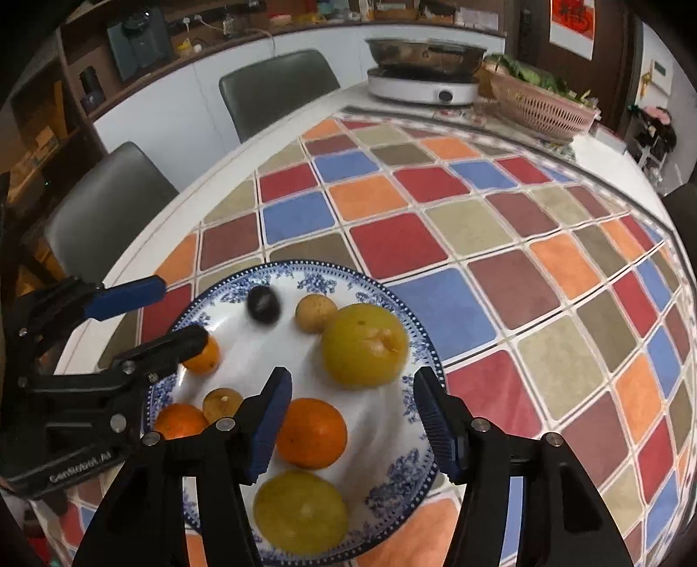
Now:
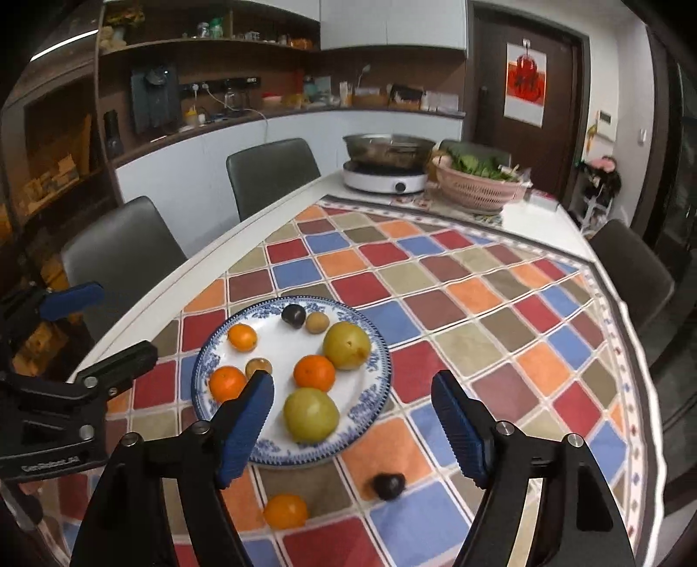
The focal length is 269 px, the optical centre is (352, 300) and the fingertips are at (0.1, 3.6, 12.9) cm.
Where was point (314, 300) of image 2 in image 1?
[318, 269]
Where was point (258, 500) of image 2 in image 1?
out of view
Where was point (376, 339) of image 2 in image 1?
[422, 347]
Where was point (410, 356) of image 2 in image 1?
[479, 381]
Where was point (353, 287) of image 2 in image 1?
[385, 239]
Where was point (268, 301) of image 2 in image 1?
[249, 269]
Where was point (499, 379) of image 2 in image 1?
[594, 418]
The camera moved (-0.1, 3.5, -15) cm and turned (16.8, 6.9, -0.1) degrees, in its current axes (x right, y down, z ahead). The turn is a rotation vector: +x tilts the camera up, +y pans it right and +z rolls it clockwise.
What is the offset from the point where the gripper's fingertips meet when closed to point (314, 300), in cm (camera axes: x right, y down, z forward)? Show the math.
In image 1: (318, 269)
Lens distortion: small
Without the rotation = (318, 269) rotated by (-16.8, -6.9, 0.1) degrees = (284, 349)
Shift in y = 349 − 300 = 49 px
Pixels from centre = 349 − 300 = 49 px
Depth = (focal length × move down − pixels from centre × move ahead) / shift = (269 × 3.5 − 49 × (-15)) / 49 = (941.5 − (-735)) / 49 = 1676.5 / 49 = 34.2 cm
Right of the camera = (x − centre x) × depth / focal length = (314 − 352) × 34.2 / 269 = -4.8 cm
Down from the camera = (y − centre y) × depth / focal length = (300 − 300) × 34.2 / 269 = 0.0 cm
From the fingertips = (right, down, depth) − fingertips = (-4.8, 0.0, 34.2) − (0.1, 3.6, 12.9) = (-4.9, -3.6, 21.3) cm
Between the fingers? no
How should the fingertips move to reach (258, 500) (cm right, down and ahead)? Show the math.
In image 1: out of view, so can't triangulate
Depth by eye ≈ 17.2 cm
Right of the camera ≈ -8.0 cm
Down from the camera ≈ 17.0 cm
From the fingertips = (right, down, depth) − fingertips = (-8.0, 17.0, 17.2) − (0.1, 3.6, 12.9) = (-8.1, 13.4, 4.3) cm
Between the fingers? no
